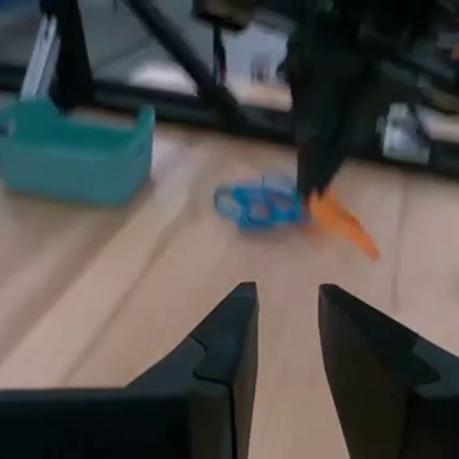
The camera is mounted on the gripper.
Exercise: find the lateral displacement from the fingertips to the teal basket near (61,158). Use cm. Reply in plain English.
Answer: To line the gripper up with the teal basket, it needs to move 17.0 cm to the left.
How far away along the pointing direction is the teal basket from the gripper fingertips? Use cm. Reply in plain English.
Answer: Projected onto the approach axis, the distance from the fingertips to the teal basket comes to 25.3 cm.
